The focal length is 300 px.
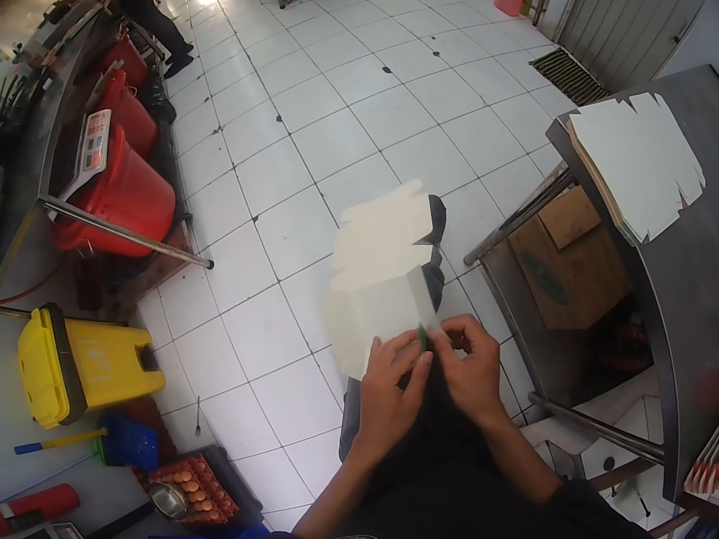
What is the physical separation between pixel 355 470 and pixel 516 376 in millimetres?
900

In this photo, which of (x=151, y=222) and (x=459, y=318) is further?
(x=151, y=222)

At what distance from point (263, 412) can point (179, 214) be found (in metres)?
0.902

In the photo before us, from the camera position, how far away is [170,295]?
1176mm

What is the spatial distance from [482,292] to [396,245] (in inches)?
28.37

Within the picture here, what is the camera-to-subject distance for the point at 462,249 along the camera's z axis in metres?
1.078

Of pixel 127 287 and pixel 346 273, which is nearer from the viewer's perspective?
pixel 346 273

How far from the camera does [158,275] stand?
1.086 m

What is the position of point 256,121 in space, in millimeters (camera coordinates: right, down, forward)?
(-516, -739, 1303)

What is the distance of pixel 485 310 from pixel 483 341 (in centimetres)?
76.8

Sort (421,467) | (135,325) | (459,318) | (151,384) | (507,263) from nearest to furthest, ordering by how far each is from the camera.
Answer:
(459,318)
(421,467)
(507,263)
(151,384)
(135,325)

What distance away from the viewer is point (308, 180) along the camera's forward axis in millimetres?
1192

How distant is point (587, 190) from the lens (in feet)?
0.954

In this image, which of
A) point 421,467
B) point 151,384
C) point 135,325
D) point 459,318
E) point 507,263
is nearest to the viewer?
point 459,318

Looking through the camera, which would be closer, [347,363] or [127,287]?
[347,363]

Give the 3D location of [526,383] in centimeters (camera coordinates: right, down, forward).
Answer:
(63.1, 43.5, 94.2)

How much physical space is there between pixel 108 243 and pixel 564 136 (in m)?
1.469

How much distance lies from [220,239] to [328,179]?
0.534m

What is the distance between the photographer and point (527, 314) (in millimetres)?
865

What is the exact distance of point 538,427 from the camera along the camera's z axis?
772 millimetres

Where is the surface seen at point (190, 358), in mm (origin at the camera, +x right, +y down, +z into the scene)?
(-746, 402, 1136)

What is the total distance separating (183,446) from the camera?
104.6 centimetres

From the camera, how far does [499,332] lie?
990mm
